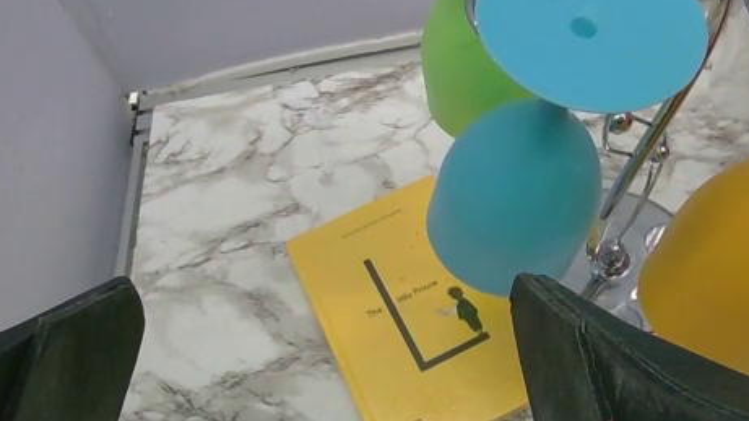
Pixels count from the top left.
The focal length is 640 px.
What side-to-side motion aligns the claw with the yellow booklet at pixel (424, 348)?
0.061m right or so.

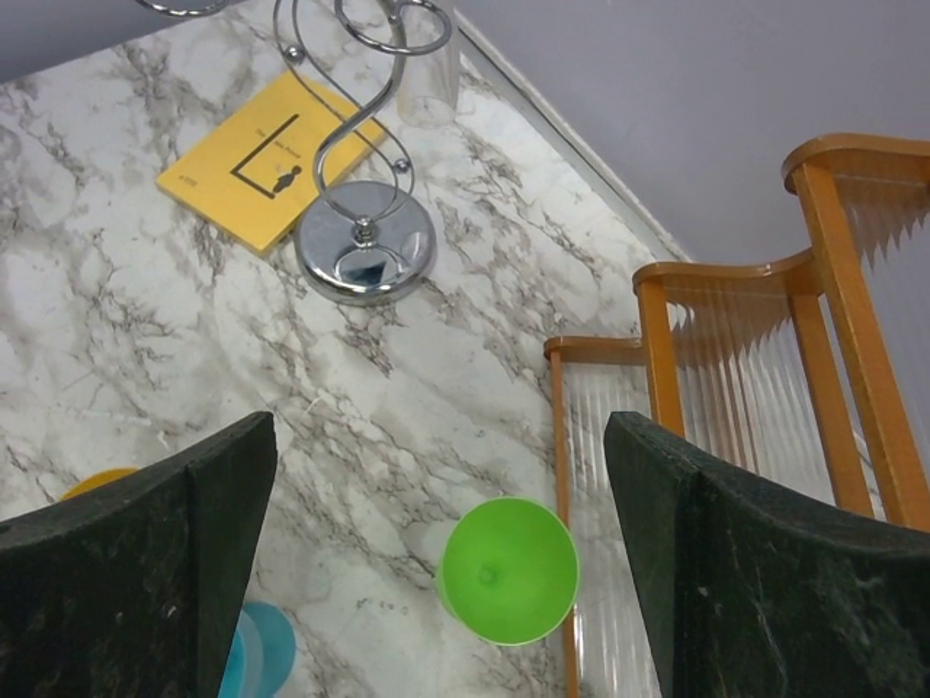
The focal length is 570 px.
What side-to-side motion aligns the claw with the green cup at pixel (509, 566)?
0.039m right or so.

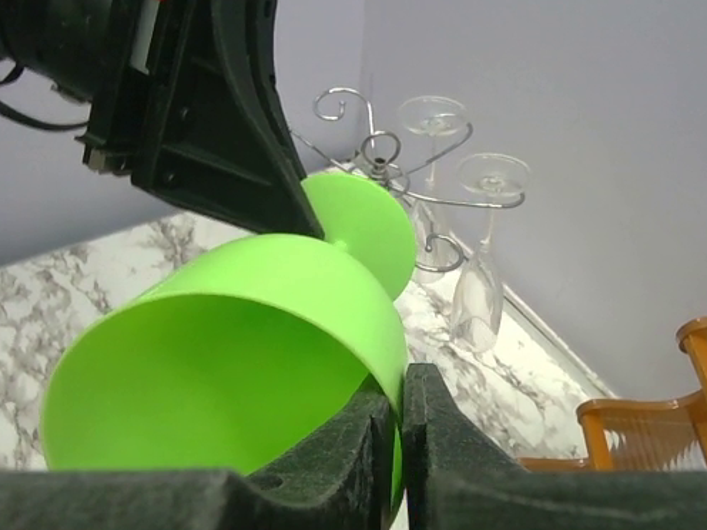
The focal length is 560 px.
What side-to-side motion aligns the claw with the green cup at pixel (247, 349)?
0.050m left or so.

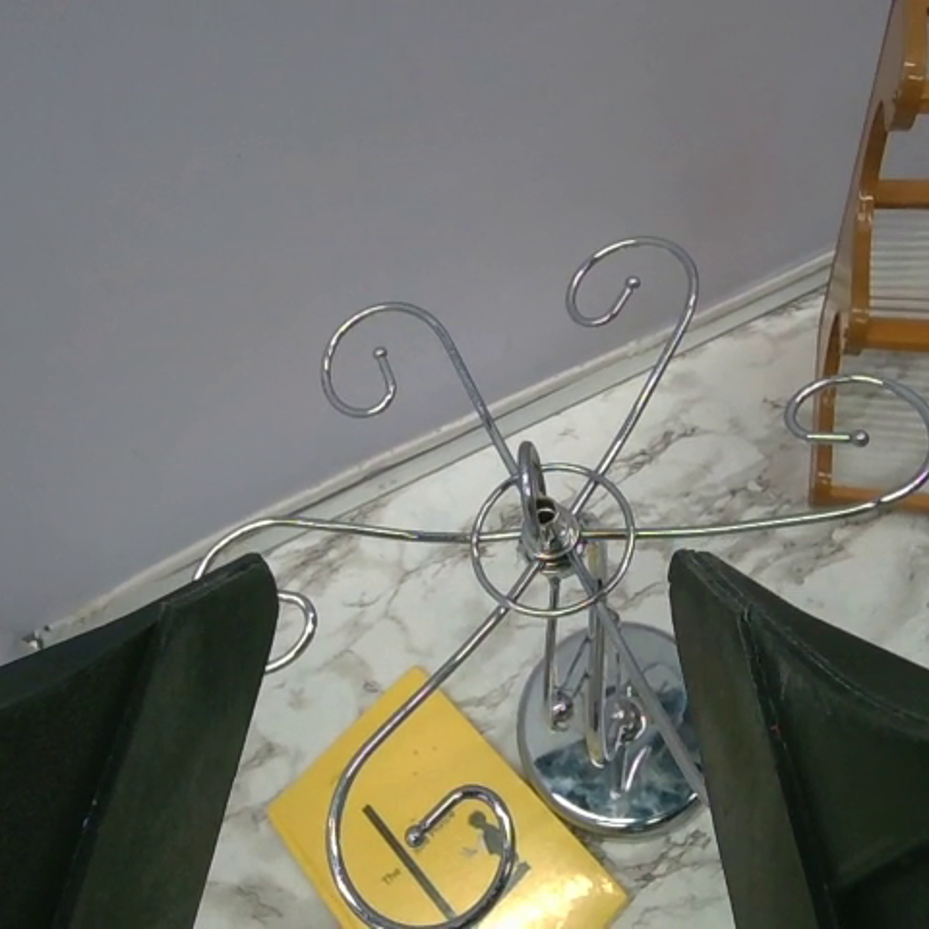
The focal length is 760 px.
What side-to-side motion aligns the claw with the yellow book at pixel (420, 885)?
0.050m left or so.

